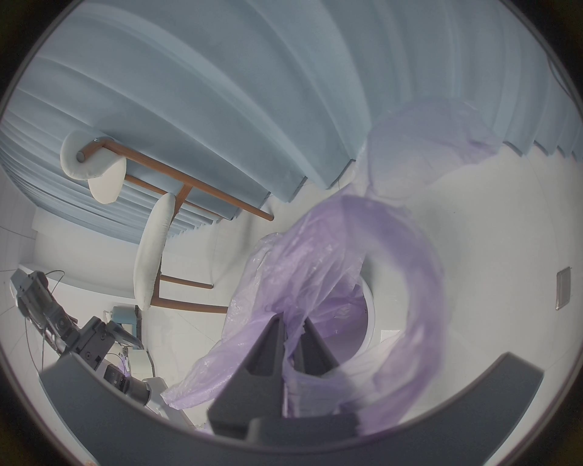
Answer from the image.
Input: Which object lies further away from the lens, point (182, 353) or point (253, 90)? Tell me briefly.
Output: For point (182, 353) versus point (253, 90), the deeper object is point (182, 353).
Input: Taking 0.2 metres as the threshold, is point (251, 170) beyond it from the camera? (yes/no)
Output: yes
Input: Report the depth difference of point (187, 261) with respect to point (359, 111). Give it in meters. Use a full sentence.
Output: Along the optical axis, point (187, 261) lies beyond point (359, 111) by 0.844 metres.
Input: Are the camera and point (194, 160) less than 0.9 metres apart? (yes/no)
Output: yes
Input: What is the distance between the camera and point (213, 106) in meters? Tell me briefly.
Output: Along the camera's viewing axis, point (213, 106) is 0.294 metres out.
